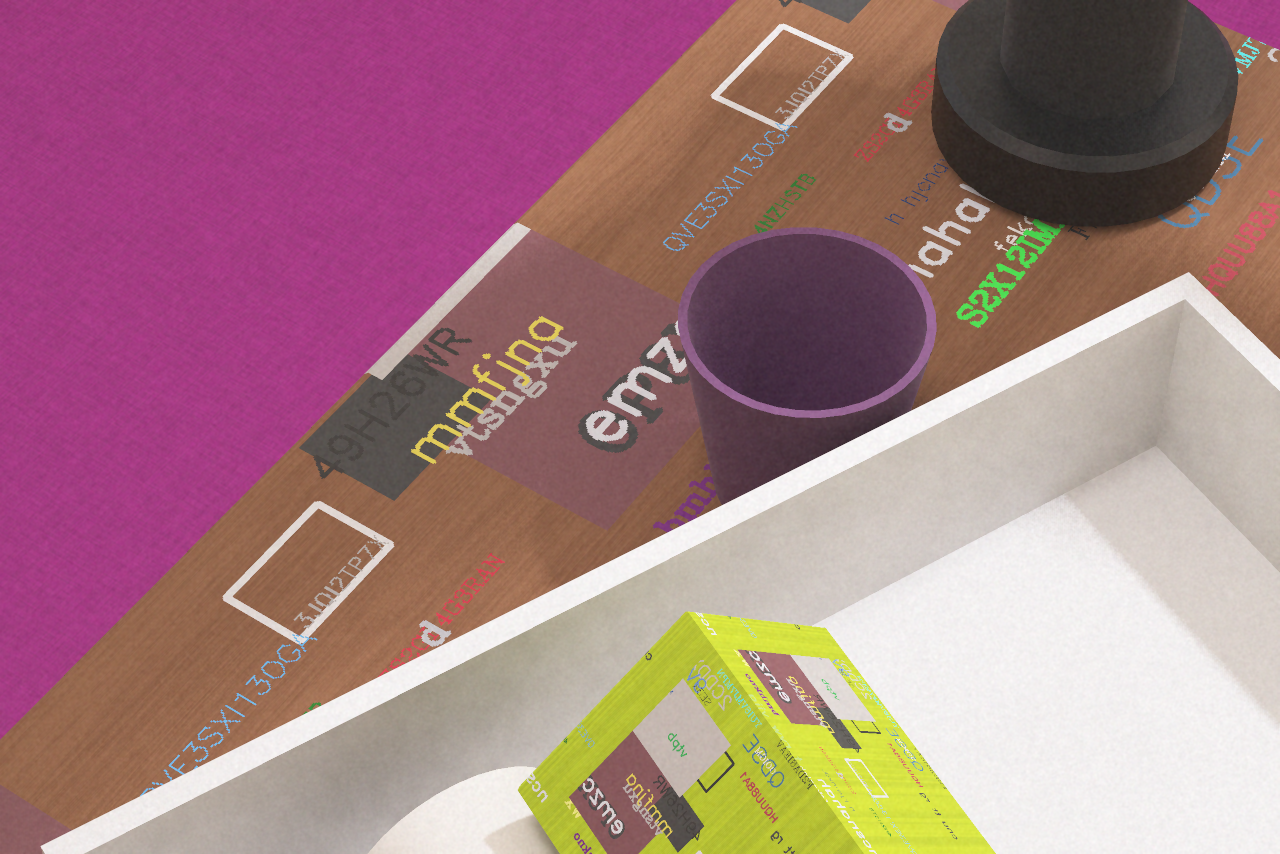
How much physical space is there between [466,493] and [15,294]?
120.4cm

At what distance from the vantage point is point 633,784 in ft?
2.55

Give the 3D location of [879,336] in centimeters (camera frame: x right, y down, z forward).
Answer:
(7.8, -2.9, 96.6)

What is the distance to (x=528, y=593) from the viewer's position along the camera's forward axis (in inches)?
37.69

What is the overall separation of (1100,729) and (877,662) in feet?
0.24

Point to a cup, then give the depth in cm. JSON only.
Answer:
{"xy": [799, 349], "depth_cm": 98.5}

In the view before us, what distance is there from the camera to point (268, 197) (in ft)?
7.15

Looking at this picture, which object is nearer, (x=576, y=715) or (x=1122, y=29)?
(x=576, y=715)

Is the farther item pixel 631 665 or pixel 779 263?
pixel 779 263

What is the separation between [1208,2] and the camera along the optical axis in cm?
231.4

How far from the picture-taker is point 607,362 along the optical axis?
3.353 ft

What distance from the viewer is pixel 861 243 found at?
0.95 metres

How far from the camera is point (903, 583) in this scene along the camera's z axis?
0.95m

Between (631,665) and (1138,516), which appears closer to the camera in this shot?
(631,665)

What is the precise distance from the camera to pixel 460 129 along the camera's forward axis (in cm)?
222.6

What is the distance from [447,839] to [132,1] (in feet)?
5.30

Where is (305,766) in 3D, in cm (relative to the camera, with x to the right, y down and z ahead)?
(-9.4, 9.6, 83.8)

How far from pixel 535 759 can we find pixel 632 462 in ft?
0.42
